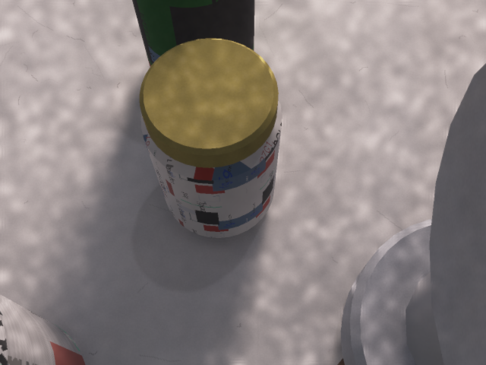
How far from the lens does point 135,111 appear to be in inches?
13.36

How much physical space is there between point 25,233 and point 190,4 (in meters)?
0.158

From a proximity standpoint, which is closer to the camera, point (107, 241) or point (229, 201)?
point (229, 201)

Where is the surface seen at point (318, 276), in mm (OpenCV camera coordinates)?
(41, 51, 294)

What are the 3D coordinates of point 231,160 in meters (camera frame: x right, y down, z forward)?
(-0.005, -0.009, 0.221)

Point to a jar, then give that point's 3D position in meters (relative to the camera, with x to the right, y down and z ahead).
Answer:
[213,134], at (-0.012, -0.019, 0.215)

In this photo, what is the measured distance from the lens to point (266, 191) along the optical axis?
0.892ft

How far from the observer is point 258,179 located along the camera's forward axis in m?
0.248

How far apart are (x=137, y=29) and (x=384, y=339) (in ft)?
0.832

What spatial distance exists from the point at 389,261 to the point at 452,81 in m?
0.149

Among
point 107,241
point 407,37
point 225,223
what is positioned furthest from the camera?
point 407,37

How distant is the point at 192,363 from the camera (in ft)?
0.905

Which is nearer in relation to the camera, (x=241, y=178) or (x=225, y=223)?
(x=241, y=178)

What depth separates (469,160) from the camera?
148 mm

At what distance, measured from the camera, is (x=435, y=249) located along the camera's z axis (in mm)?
170

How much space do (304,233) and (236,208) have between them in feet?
0.192

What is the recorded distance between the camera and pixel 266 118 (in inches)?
8.59

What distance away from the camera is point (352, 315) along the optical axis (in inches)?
9.99
